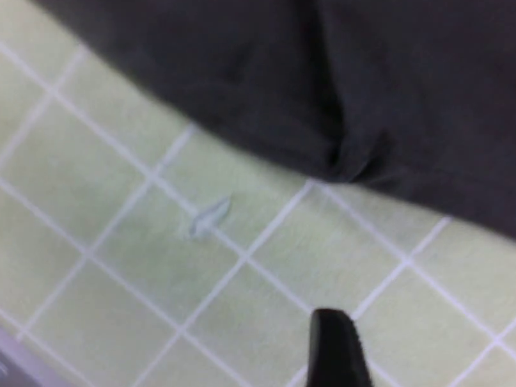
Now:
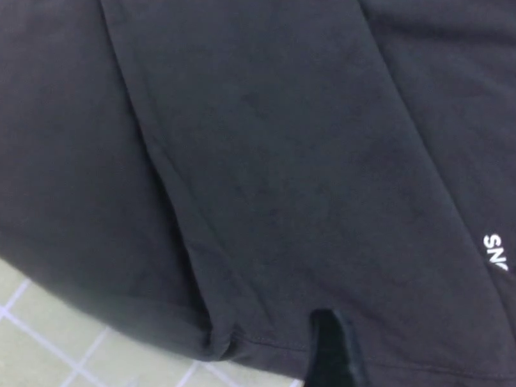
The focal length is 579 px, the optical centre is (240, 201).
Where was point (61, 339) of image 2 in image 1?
[130, 135]
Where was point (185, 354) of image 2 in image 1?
[301, 170]
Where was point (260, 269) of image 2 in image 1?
[426, 55]
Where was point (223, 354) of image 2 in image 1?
[357, 175]
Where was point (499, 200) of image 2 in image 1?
out of view
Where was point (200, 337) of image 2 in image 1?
[326, 149]
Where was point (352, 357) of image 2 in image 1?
on the gripper
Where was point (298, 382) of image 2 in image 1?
[449, 222]
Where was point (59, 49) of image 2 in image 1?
out of view
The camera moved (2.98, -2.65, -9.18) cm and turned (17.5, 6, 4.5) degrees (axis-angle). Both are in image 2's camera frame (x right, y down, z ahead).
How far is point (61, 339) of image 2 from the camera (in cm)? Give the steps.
Match in image 1: (130, 135)
Lens distortion: small
Corrected for the turn = (130, 135) rotated by (-17.5, -6, -4.5) degrees = (65, 326)
Parallax in y = 326 − 339 = -13 px
Pixels from centre = 326 − 201 = 125 px
Depth = (focal length × move down − pixels from centre × move ahead) / parallax = (579 × (-2.65) − 125 × (-9.18)) / (-13) = (-1534.35 − (-1147.5)) / (-13) = -386.85 / (-13) = 29.8 cm
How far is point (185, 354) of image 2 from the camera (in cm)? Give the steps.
Match in image 1: (301, 170)
Lens distortion: small
Corrected for the turn = (301, 170) rotated by (-17.5, -6, -4.5) degrees = (245, 347)
Parallax in x = 245 − 185 = 60 px
Pixels from centre = 245 − 240 = 5 px
Depth = (focal length × move right − pixels from centre × move ahead) / parallax = (579 × 2.98 − 5 × (-9.18)) / 60 = (1725.42 − (-45.9)) / 60 = 1771.32 / 60 = 29.5 cm
